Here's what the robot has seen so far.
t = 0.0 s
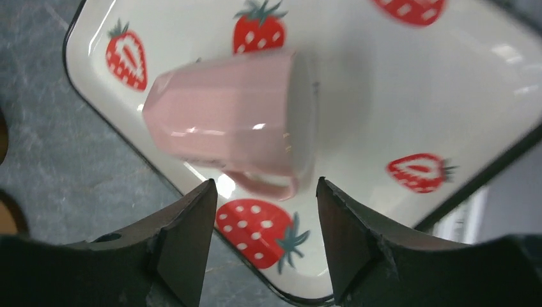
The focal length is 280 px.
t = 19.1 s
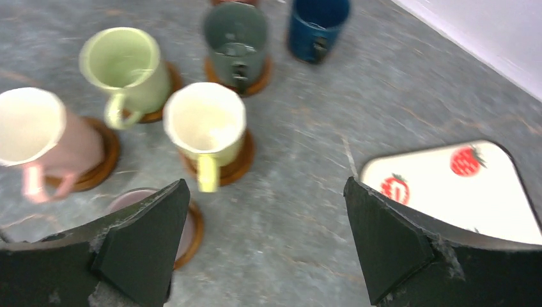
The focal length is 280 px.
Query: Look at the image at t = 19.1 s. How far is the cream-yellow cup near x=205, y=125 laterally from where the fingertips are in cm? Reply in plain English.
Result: Maybe 6.8 centimetres to the left.
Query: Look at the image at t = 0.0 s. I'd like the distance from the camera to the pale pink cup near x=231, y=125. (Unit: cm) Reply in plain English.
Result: About 15.9 centimetres from the camera.
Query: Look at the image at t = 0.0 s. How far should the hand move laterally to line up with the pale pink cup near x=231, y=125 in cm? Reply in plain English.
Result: Probably 2.1 centimetres to the left.
